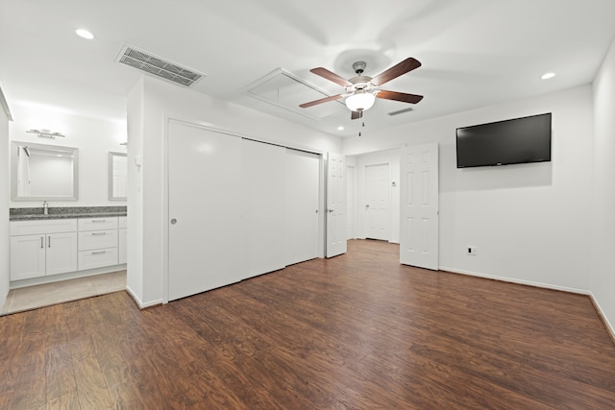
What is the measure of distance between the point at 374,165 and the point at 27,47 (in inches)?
279

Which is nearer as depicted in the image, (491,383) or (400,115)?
(491,383)

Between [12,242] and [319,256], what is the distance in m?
4.72

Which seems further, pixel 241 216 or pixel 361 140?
pixel 361 140

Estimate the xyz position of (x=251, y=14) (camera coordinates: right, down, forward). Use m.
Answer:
(-0.44, -1.49, 1.96)

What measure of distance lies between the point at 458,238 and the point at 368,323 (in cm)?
265

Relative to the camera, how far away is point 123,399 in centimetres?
157

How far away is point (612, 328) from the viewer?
88.7 inches

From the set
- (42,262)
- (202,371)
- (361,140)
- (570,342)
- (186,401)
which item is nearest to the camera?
(186,401)

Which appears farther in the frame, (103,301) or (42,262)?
(42,262)

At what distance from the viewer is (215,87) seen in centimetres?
319

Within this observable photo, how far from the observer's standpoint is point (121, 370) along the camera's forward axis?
1838mm

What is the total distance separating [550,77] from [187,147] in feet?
14.8

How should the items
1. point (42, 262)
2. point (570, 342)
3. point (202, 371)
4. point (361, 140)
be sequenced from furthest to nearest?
1. point (361, 140)
2. point (42, 262)
3. point (570, 342)
4. point (202, 371)

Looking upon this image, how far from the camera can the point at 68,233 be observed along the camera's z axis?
3.89 m

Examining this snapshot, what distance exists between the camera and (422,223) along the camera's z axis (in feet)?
14.9

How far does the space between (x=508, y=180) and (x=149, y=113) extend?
497 centimetres

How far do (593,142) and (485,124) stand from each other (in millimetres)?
1202

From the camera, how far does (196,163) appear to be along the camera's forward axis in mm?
3262

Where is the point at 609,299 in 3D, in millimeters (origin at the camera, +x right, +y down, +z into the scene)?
(2881, 898, 2389)

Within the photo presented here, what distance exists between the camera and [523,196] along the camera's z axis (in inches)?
144

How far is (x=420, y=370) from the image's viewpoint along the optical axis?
1.83 m

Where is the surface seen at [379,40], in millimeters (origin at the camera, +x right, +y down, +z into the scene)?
(651, -1494, 2277)
